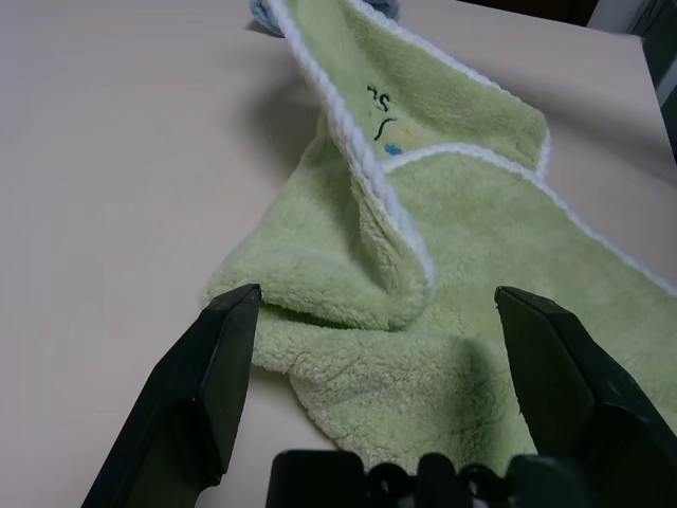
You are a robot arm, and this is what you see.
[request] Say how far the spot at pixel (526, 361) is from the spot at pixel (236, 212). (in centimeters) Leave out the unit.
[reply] 16.2
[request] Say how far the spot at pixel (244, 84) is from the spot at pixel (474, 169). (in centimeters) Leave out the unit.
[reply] 19.6
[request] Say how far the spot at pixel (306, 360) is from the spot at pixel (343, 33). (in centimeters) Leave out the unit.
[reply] 20.6
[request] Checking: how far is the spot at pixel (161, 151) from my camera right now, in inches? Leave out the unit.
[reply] 9.9
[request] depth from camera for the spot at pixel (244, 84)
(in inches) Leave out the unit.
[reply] 13.1
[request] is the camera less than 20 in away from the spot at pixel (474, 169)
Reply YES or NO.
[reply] YES.
